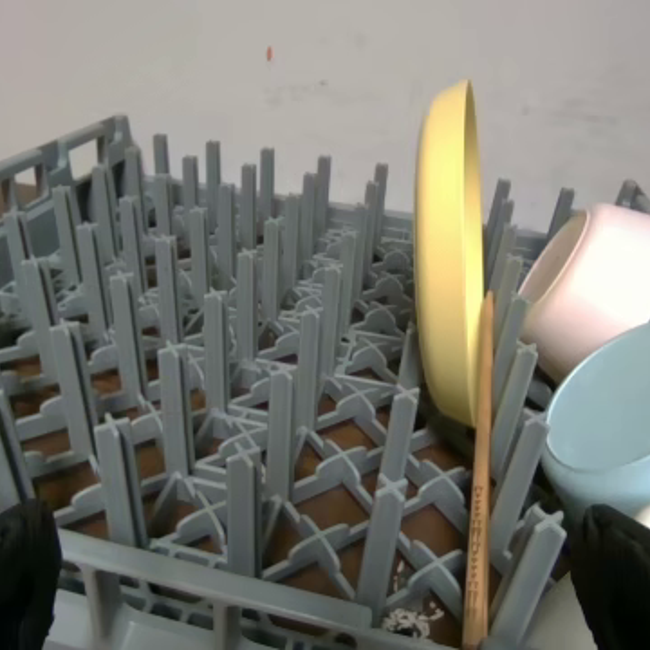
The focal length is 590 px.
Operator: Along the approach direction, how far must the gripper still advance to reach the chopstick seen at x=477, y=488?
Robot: roughly 5.3 inches
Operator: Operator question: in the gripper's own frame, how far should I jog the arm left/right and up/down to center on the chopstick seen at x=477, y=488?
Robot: right 2.8 inches / down 4.3 inches
